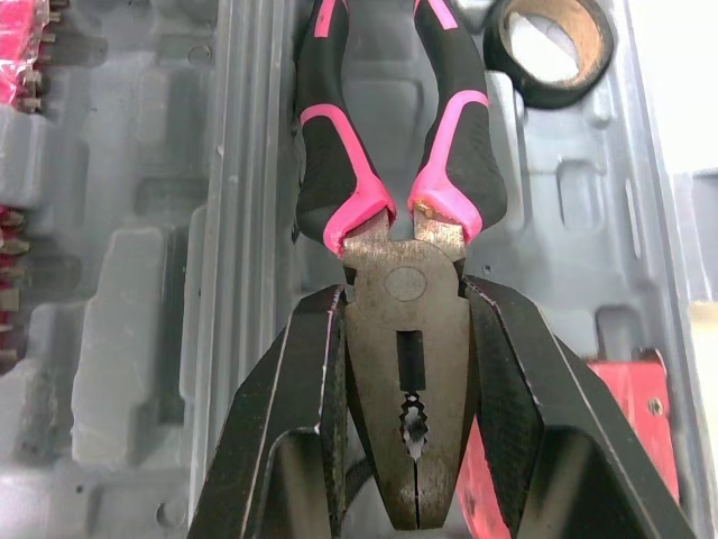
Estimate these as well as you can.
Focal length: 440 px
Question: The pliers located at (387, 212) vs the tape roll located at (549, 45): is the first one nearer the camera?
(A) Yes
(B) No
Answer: A

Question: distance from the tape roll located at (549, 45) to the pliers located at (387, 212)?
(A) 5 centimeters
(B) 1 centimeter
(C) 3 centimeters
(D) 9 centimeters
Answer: D

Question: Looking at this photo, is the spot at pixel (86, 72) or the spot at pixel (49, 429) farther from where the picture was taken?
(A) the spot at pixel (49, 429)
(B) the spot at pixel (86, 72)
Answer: B

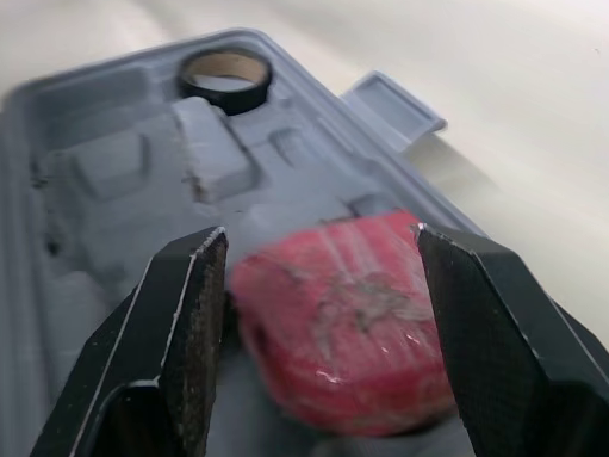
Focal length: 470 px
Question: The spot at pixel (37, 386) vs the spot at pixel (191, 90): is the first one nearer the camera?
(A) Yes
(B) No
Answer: A

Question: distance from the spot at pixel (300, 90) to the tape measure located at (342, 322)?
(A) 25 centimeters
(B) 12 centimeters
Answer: B

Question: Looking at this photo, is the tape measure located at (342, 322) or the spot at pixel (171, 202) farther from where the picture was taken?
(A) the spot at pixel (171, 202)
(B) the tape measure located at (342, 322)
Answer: A

